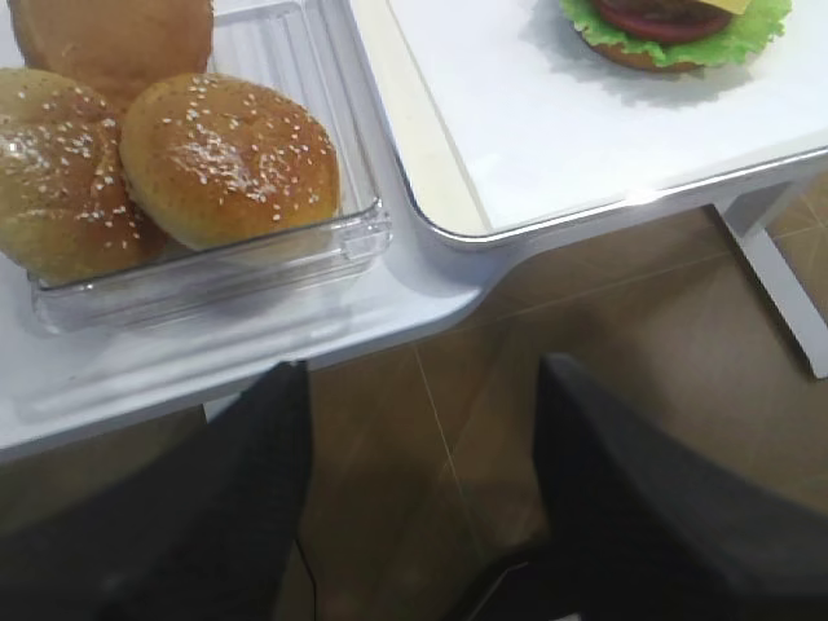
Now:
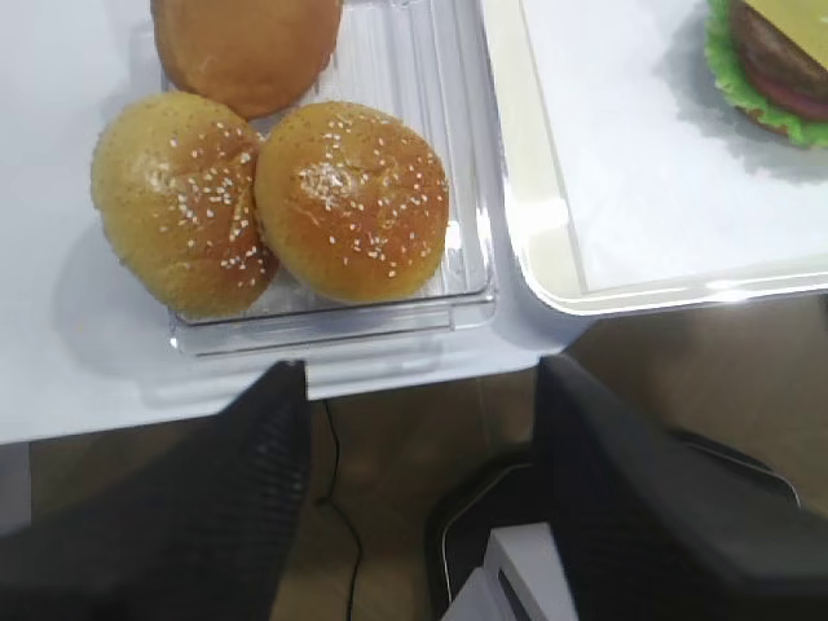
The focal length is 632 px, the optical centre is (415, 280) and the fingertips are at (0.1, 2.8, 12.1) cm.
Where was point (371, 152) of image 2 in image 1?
[241, 103]
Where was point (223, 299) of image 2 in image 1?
[89, 261]
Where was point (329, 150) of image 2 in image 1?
[193, 100]
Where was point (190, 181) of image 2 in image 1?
[40, 129]
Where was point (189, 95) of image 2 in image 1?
[48, 72]
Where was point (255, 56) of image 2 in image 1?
[122, 48]
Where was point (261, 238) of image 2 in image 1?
[130, 197]
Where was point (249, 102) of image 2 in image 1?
[121, 95]
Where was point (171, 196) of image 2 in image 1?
[18, 141]
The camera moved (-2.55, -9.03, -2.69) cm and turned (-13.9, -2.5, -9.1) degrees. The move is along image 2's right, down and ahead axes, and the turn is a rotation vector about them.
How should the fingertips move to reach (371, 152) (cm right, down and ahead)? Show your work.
Match in image 1: (241, 103)
Lens distortion: small
Corrected for the turn = (241, 103) rotated by (13.9, 2.5, 9.1) degrees = (299, -102)
Parallax in y = -102 - 152 = -254 px
Pixels from centre = -102 - 280 = -382 px
Depth = (focal length * move down - pixels from centre * move ahead) / parallax = (632 * (-9.03) - (-382) * (-2.69)) / (-254) = (-5706.96 - 1027.58) / (-254) = -6734.54 / (-254) = 26.5 cm
Right of the camera = (x - centre x) * depth / focal length = (371 - 415) * 26.5 / 632 = -1.8 cm
Down from the camera = (y - centre y) * depth / focal length = (152 - 280) * 26.5 / 632 = -5.4 cm
From the fingertips = (right, down, depth) - fingertips = (-1.8, -5.4, 26.5) - (0.1, 2.8, 12.1) = (-1.9, -8.2, 14.4) cm
If I closed now, would that point be between the fingertips? no
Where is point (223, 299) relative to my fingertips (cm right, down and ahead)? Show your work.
Match in image 1: (89, 261)
Lens distortion: small
Corrected for the turn = (89, 261) rotated by (13.9, 2.5, 9.1) degrees = (128, 54)
Parallax in y = 54 - 299 = -245 px
Pixels from centre = 54 - 280 = -226 px
Depth = (focal length * move down - pixels from centre * move ahead) / parallax = (632 * (-9.03) - (-226) * (-2.69)) / (-245) = (-5706.96 - 607.94) / (-245) = -6314.9 / (-245) = 25.8 cm
Right of the camera = (x - centre x) * depth / focal length = (223 - 415) * 25.8 / 632 = -7.8 cm
Down from the camera = (y - centre y) * depth / focal length = (299 - 280) * 25.8 / 632 = 0.8 cm
From the fingertips = (right, down, depth) - fingertips = (-7.8, 0.8, 25.8) - (0.1, 2.8, 12.1) = (-7.9, -2.0, 13.7) cm
If I closed now, would that point be between the fingertips? no
